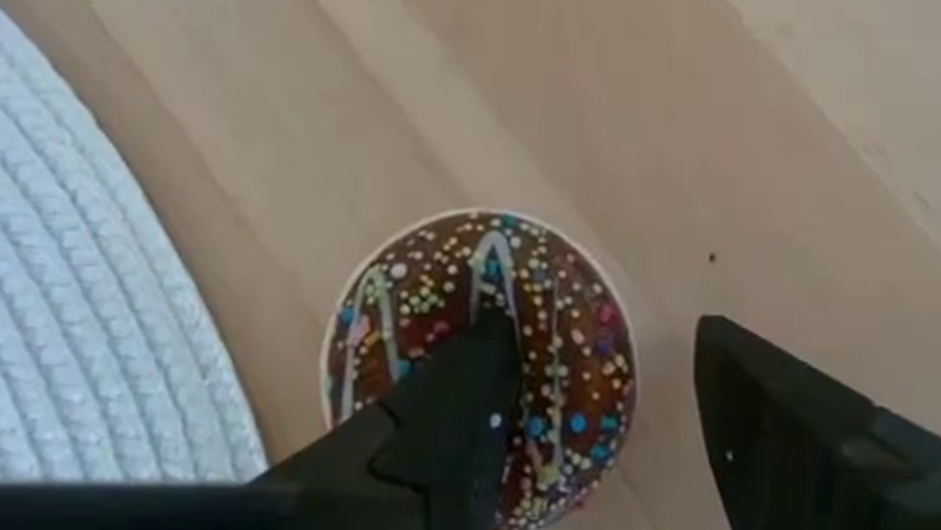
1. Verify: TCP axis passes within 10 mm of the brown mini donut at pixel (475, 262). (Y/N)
N
